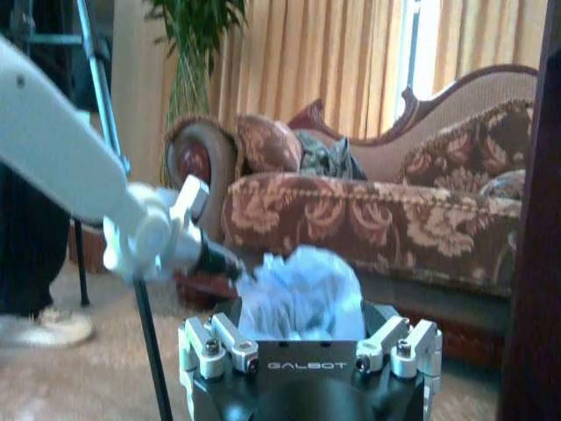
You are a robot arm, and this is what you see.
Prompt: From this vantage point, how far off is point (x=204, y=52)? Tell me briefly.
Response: Point (x=204, y=52) has a depth from the camera of 2.13 m.

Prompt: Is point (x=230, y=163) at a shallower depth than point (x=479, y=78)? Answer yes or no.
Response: Yes

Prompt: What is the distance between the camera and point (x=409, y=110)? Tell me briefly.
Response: Point (x=409, y=110) has a depth from the camera of 1.82 m.

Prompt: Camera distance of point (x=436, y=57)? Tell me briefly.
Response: The camera is separated from point (x=436, y=57) by 2.25 m.

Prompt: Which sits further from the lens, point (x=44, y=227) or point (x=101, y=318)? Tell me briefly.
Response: For point (x=101, y=318) versus point (x=44, y=227), the deeper object is point (x=101, y=318).

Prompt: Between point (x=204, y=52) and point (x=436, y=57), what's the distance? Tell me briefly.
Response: Between point (x=204, y=52) and point (x=436, y=57), the distance is 1.81 m.

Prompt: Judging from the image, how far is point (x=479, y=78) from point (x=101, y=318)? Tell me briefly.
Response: Between point (x=479, y=78) and point (x=101, y=318), the distance is 2.17 m.

